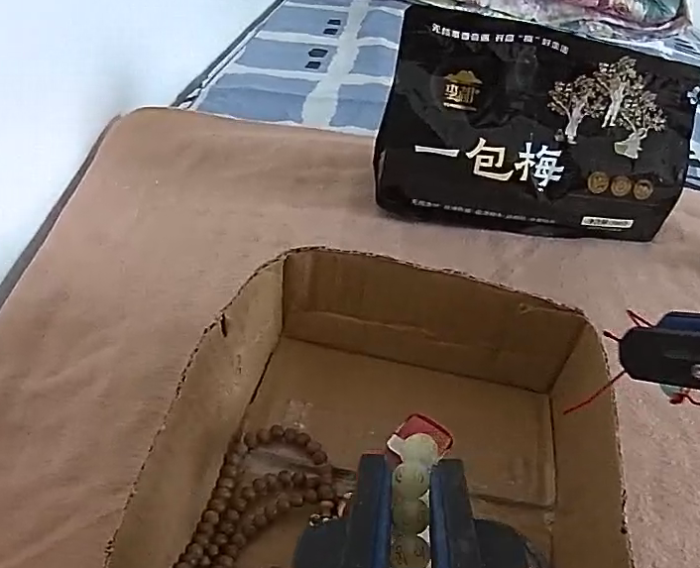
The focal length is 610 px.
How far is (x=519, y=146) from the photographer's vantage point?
1.336 ft

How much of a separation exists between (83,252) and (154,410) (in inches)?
5.71

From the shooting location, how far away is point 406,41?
0.376 m

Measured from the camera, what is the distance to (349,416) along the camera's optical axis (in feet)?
0.974

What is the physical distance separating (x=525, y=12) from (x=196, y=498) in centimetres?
102.1

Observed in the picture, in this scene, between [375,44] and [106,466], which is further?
[375,44]

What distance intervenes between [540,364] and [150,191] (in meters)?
0.303

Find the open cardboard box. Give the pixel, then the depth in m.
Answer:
(603,448), 0.236 m

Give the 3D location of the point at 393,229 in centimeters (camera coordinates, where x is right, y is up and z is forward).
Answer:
(3.0, 3.9, 43.1)

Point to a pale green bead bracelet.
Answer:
(415, 567)

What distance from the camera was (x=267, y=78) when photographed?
2.200 feet

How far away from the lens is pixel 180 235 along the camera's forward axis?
40.5cm

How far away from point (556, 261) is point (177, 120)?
0.332 m

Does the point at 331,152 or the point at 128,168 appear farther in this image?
the point at 331,152

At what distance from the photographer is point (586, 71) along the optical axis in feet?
1.262

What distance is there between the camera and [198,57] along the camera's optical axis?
68.4 cm

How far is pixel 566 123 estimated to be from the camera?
405 millimetres

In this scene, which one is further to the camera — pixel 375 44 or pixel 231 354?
pixel 375 44

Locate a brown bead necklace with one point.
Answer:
(244, 527)

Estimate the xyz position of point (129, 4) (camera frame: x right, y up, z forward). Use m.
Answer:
(-0.199, 0.248, 0.478)
